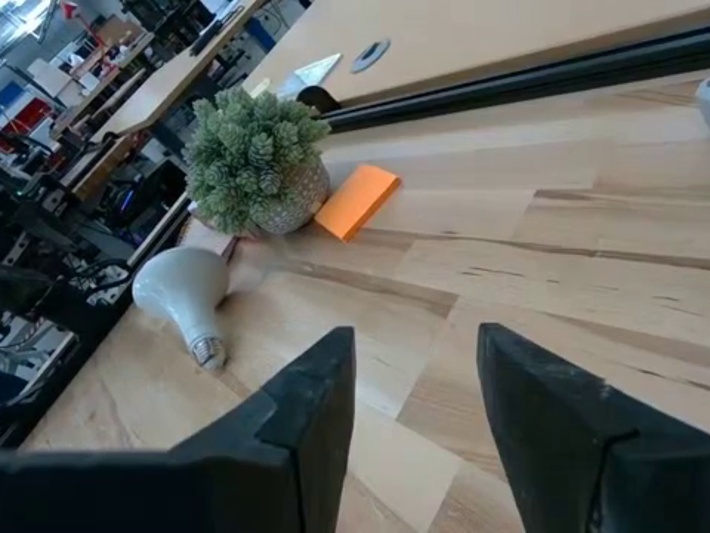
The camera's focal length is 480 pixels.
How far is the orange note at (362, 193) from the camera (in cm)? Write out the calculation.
True size ≈ 7.6 cm
Opposite edges: (329, 230), (384, 170)
Apparent size = √((384 - 329)² + (230 - 170)²) = 81 px
Distance = focal length · true size / apparent size = 480 · 7.6 / 81 = 45.0 cm
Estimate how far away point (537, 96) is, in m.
0.385
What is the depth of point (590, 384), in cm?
7.2
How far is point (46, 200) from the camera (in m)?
0.559
